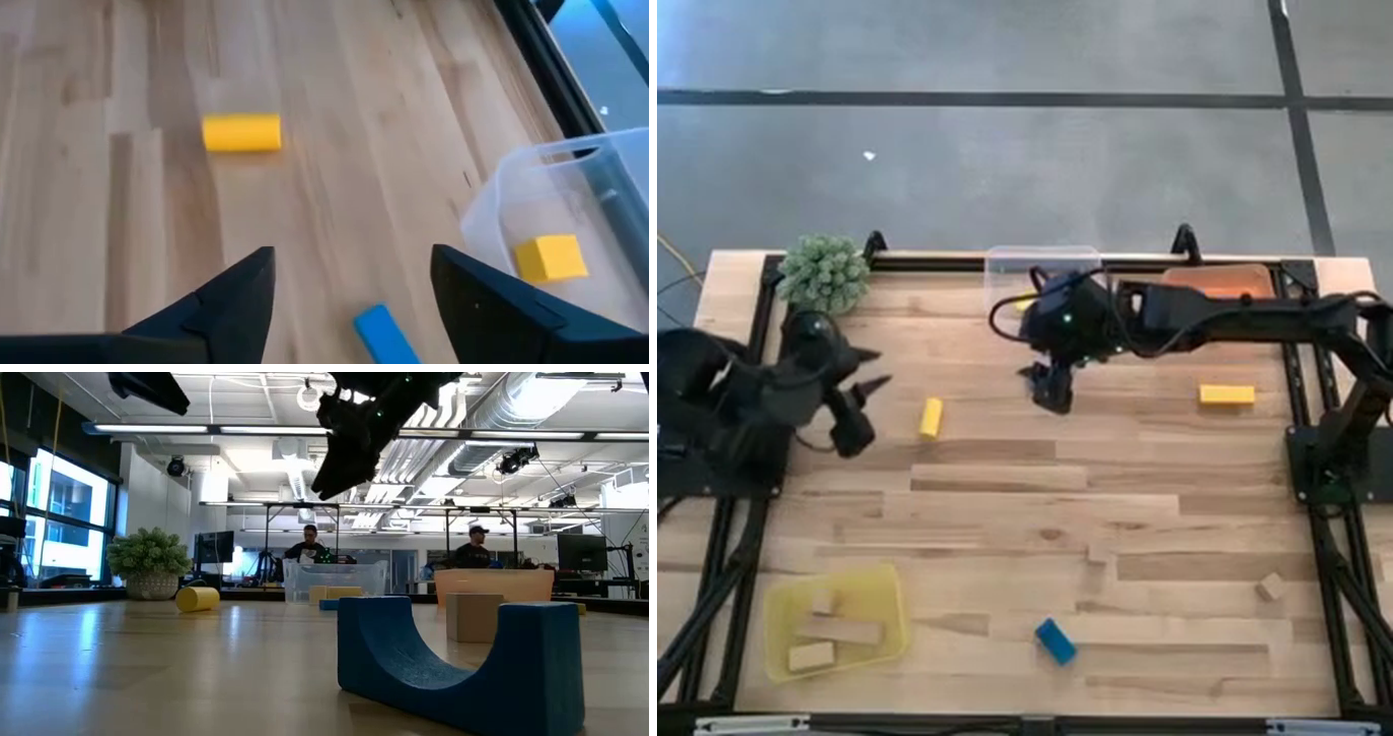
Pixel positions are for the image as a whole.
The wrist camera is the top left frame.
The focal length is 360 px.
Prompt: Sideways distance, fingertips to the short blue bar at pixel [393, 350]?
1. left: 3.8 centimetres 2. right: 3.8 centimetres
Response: 2. right: 3.8 centimetres

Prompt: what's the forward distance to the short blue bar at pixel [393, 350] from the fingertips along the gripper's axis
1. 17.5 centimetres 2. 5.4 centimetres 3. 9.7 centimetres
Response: 3. 9.7 centimetres

